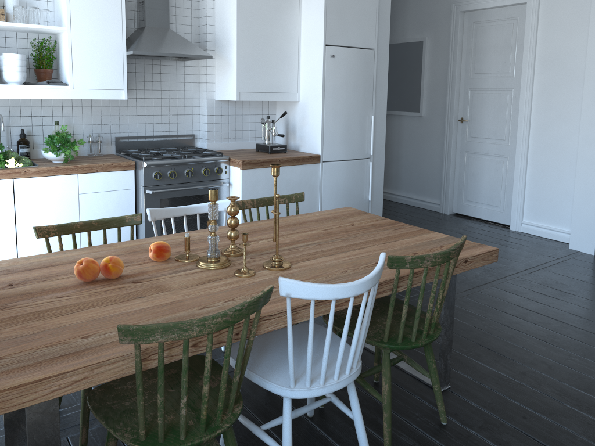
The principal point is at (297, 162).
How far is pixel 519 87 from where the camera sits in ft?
17.6

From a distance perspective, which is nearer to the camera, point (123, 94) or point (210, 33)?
point (123, 94)

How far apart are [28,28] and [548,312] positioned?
13.0 ft

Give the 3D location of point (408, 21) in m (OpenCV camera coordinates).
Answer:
(1.40, -1.76, 6.42)

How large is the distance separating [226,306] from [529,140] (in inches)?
177

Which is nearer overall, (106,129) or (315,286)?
(315,286)

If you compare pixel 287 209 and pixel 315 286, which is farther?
pixel 287 209

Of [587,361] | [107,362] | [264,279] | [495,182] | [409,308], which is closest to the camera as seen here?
[107,362]

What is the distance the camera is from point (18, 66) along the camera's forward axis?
11.2ft

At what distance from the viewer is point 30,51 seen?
3.75m

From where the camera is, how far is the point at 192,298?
5.60 feet

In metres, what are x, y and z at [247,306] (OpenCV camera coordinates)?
(-0.14, 0.40, 1.43)

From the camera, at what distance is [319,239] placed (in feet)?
7.98

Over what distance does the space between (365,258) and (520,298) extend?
6.54ft

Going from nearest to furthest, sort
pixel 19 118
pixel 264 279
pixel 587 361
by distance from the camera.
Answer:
pixel 264 279 → pixel 587 361 → pixel 19 118

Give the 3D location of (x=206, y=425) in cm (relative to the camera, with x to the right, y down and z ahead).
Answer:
(-26, 76, 148)

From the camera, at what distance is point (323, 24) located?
4269 mm

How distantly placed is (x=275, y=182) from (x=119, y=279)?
2.23ft

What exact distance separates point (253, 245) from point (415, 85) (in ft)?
15.1

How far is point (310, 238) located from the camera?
2.45 m

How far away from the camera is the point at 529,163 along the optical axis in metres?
5.26

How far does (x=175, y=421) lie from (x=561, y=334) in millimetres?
2494

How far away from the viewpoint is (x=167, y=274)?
1933mm
